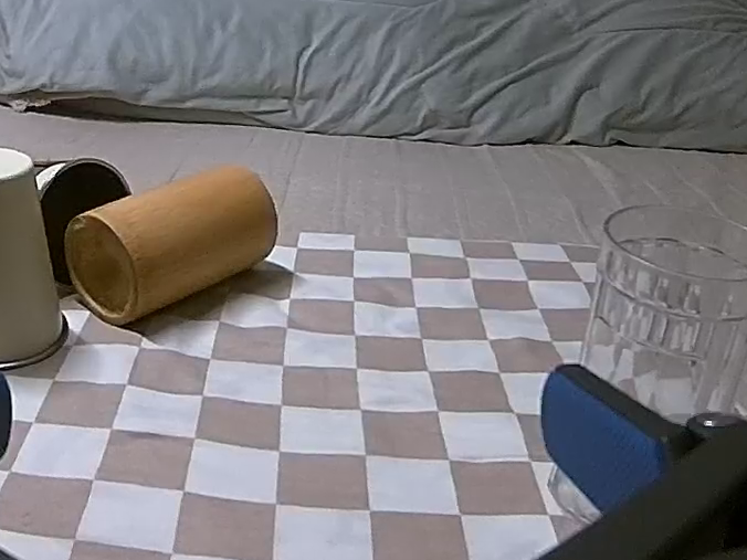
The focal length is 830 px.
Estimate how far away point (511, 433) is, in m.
0.38
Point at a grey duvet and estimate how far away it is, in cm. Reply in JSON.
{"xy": [298, 1], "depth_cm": 115.6}
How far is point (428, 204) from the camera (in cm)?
88.4
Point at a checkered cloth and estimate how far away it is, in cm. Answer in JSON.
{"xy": [329, 421], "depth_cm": 38.8}
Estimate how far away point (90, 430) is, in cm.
36.7
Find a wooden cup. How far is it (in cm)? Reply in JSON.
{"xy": [145, 251], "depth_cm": 44.5}
